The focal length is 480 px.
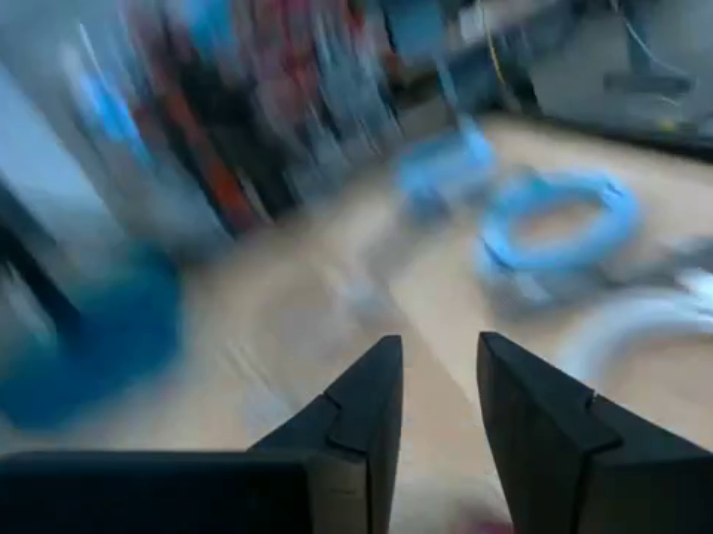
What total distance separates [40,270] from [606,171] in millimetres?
748

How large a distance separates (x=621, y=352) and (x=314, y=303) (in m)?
0.310

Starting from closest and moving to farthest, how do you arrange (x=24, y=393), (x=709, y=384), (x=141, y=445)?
(x=709, y=384)
(x=141, y=445)
(x=24, y=393)

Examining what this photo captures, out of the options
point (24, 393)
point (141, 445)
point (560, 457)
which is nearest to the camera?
point (560, 457)

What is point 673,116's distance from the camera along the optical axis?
7.859 feet

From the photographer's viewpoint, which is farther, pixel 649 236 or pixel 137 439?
pixel 137 439

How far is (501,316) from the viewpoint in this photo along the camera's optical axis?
1.213ft

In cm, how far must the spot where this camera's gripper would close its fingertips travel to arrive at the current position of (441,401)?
23.5

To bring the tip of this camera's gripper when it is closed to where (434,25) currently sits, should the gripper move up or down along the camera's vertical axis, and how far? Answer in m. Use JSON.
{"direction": "up", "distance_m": 1.180}

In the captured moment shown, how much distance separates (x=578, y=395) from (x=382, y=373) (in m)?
0.031

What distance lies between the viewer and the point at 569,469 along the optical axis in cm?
6.0

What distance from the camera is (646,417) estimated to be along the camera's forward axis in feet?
0.816

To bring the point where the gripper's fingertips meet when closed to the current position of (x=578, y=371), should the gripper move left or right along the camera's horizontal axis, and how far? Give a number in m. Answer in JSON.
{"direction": "right", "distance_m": 0.120}

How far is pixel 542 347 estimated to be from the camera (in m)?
0.324

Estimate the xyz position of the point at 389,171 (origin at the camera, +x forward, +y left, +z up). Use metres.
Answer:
(0.771, -0.055, 0.154)

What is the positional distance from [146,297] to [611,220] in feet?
2.080

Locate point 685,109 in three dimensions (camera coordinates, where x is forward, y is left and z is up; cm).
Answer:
(239.6, -173.6, 83.6)

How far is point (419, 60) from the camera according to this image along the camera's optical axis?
232.2 cm

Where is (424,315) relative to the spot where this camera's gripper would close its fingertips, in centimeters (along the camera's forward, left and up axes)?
(31.0, -4.1, -2.3)

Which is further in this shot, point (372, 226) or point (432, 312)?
point (372, 226)

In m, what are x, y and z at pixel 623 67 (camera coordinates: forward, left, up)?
(3.225, -1.872, 1.404)

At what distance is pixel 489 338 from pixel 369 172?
69.8 centimetres

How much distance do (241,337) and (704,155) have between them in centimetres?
49.1

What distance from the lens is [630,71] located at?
308.0 cm

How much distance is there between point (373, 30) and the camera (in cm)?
228.9

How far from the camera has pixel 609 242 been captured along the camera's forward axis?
36.1 centimetres
